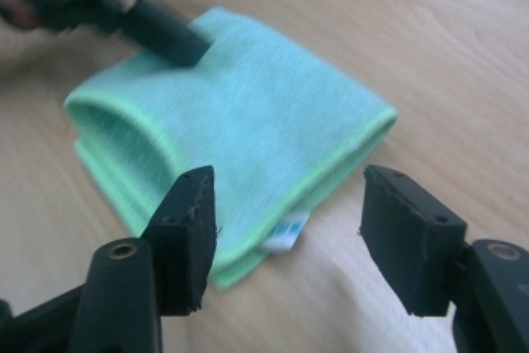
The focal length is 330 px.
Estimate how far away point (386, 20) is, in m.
0.22
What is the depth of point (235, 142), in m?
0.16
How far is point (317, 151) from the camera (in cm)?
14.9
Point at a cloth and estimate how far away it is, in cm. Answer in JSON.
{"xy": [244, 119], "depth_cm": 16.3}
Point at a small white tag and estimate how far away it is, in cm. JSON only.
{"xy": [290, 233], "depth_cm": 14.2}
